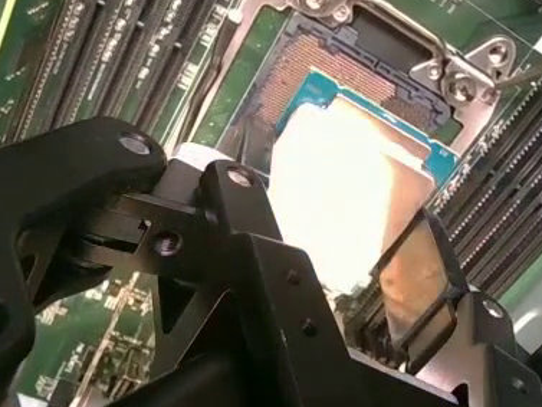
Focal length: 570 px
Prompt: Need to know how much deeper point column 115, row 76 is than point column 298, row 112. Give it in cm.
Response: 2.2 cm

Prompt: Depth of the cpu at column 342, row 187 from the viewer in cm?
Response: 14.1 cm

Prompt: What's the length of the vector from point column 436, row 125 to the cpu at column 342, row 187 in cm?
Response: 3.8 cm

